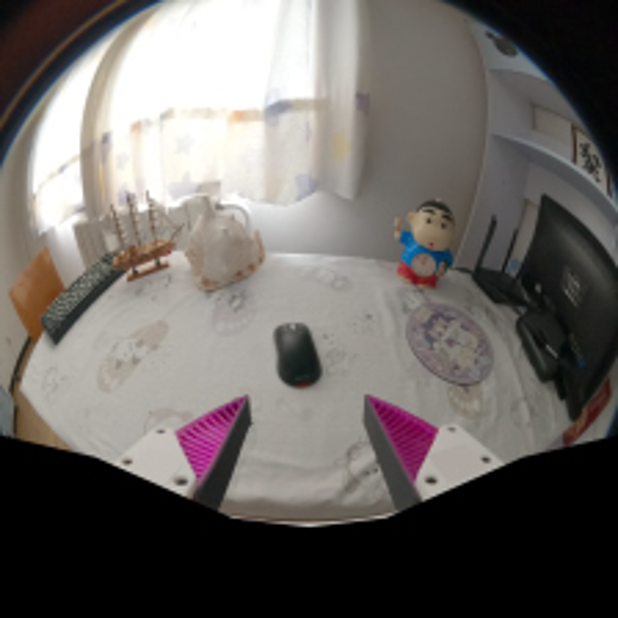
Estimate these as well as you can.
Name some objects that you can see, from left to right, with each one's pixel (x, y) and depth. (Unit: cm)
1. wooden model ship: [142, 257]; 49.8 cm
2. white ceramic pitcher: [219, 252]; 47.7 cm
3. black computer mouse: [299, 365]; 36.3 cm
4. cartoon boy figurine: [426, 255]; 52.3 cm
5. round purple mat: [442, 337]; 44.8 cm

